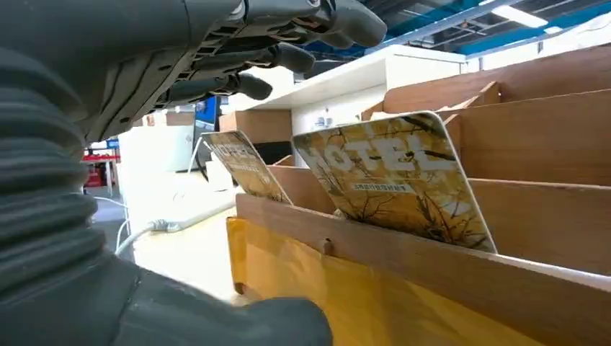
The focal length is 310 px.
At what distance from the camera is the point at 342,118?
828 mm

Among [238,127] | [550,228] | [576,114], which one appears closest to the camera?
[550,228]

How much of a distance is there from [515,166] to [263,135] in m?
0.923

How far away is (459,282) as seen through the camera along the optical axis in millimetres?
79

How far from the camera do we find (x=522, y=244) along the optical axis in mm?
92

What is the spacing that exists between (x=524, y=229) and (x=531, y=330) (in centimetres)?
3.5

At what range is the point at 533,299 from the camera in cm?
6.6

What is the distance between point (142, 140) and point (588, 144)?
1568 millimetres

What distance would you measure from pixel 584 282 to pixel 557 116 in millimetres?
109

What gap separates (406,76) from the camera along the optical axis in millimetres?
511

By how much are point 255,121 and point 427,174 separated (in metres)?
0.981

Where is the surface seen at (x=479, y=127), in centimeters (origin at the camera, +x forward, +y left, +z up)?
(16.3, -8.8, 2.7)

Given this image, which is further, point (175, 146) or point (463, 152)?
point (175, 146)

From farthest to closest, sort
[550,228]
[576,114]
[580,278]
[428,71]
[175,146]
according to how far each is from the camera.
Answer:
[175,146] > [428,71] > [576,114] > [550,228] > [580,278]

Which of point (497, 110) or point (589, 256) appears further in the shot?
point (497, 110)

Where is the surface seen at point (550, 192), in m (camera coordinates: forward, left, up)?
(0.085, -0.065, -0.004)

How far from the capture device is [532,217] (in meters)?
0.089

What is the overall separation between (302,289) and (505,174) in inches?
4.63

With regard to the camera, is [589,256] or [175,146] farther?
[175,146]

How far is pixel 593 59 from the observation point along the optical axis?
6.23 inches

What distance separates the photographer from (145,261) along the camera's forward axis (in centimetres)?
28.1

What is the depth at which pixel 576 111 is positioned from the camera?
0.436 ft

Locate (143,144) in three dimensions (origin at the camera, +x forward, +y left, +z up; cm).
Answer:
(140.9, 77.5, 15.7)
